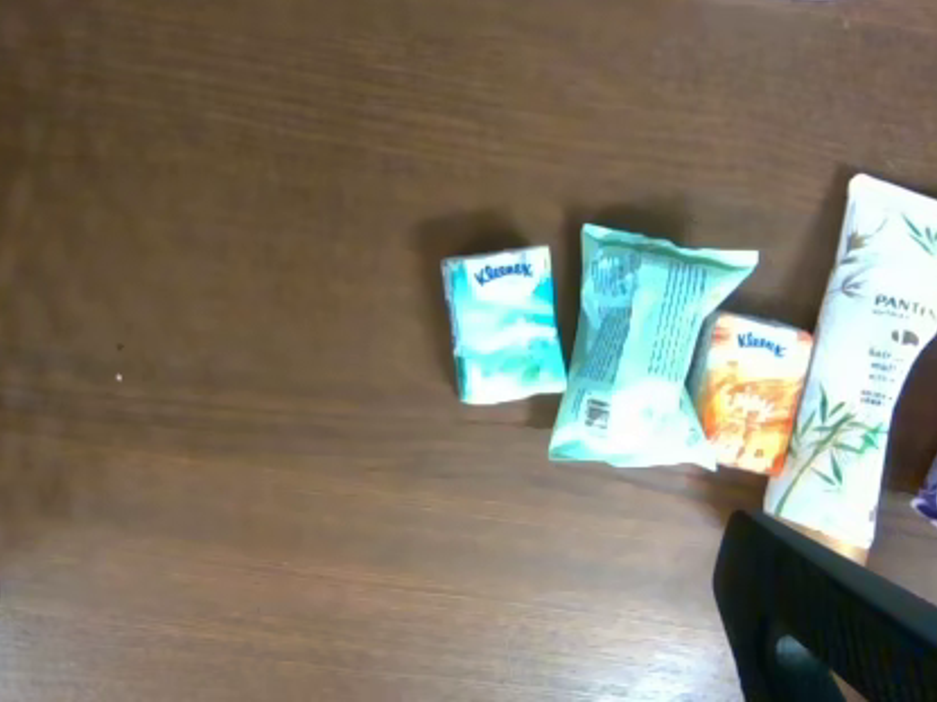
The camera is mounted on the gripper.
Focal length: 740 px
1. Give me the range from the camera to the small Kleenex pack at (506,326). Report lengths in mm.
365 mm
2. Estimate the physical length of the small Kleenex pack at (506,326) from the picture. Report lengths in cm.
7.5 cm
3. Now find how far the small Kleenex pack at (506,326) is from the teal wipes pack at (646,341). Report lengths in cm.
6.8 cm
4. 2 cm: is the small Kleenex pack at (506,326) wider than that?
yes
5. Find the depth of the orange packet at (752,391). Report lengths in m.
0.375 m
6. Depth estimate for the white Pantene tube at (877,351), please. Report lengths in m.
0.360 m
